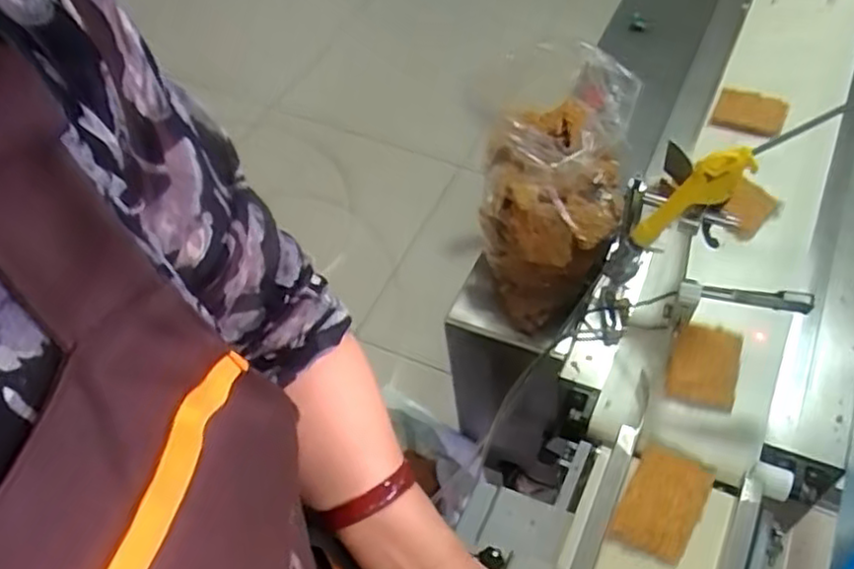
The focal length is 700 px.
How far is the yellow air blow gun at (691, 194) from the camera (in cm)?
68.9
